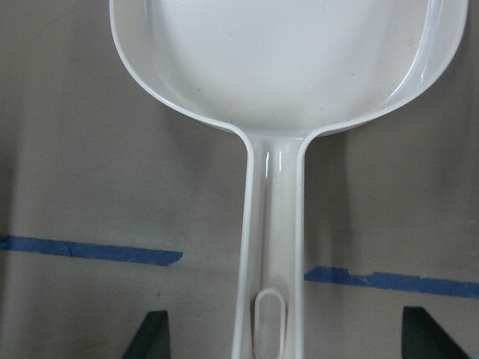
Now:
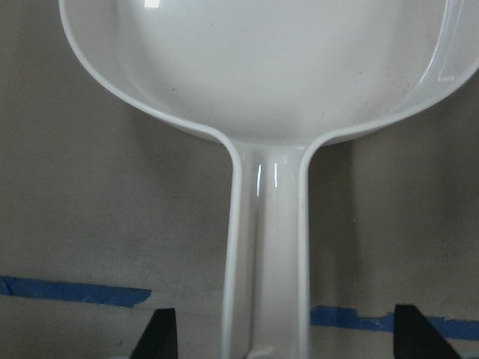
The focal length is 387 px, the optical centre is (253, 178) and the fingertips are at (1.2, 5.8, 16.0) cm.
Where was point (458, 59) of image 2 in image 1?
[435, 61]
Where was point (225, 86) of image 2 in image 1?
[241, 86]
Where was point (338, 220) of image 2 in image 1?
[334, 197]
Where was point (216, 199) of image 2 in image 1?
[234, 180]
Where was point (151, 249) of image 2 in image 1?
[182, 220]
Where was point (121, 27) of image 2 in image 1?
[154, 38]
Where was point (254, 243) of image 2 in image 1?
[263, 212]
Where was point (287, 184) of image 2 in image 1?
[289, 168]
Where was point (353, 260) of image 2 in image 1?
[345, 229]
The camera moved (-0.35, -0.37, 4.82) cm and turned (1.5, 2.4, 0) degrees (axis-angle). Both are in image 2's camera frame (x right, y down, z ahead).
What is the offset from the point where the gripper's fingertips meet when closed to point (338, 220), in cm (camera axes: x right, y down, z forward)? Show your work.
Same point in image 1: (334, 197)
Lens distortion: small
Without the rotation = (334, 197) rotated by (-1.5, -2.4, 0) degrees = (317, 207)
Disparity in x = 317 - 338 = -21 px
Pixels from centre = 317 - 253 = 64 px
Depth = (focal length * move right - pixels from centre * move ahead) / disparity = (387 * (-0.35) - 64 * 4.82) / (-21) = (-135.45 - 308.48) / (-21) = -443.93 / (-21) = 21.1 cm
Right of the camera = (x - centre x) * depth / focal length = (338 - 253) * 21.1 / 387 = 4.6 cm
Down from the camera = (y - centre y) * depth / focal length = (220 - 178) * 21.1 / 387 = 2.3 cm
From the fingertips = (right, down, depth) - fingertips = (4.6, 2.3, 21.1) - (1.2, 5.8, 16.0) = (3.4, -3.5, 5.1) cm
Between the fingers? no
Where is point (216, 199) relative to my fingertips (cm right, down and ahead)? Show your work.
Same point in image 1: (234, 180)
Lens distortion: small, but the parallax is too slight for a reliable depth
Depth ~ 21.9 cm
Right of the camera = (x - centre x) * depth / focal length = (216 - 253) * 21.9 / 387 = -2.1 cm
Down from the camera = (y - centre y) * depth / focal length = (199 - 178) * 21.9 / 387 = 1.2 cm
From the fingertips = (right, down, depth) - fingertips = (-2.1, 1.2, 21.9) - (1.2, 5.8, 16.0) = (-3.3, -4.6, 5.9) cm
Between the fingers? no
